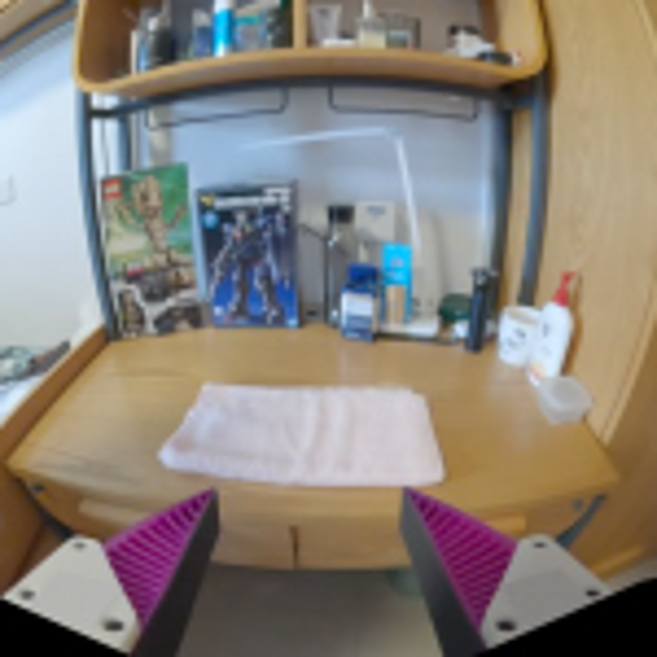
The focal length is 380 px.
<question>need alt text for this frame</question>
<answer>A two-fingered gripper faces a wooden desk with a folded pale pink towel, boxed model kits and assorted bottles.</answer>
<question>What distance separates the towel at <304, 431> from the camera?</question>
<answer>51.3 centimetres.</answer>
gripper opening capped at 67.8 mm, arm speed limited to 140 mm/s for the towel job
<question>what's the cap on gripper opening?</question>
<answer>67.8 mm</answer>
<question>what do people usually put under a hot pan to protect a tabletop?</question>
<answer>a trivet</answer>
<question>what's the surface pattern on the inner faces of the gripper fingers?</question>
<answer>They have a row of parallel ridges in purple.</answer>
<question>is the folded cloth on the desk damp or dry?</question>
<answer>I can't tell from a photo whether the cloth is damp or dry.</answer>
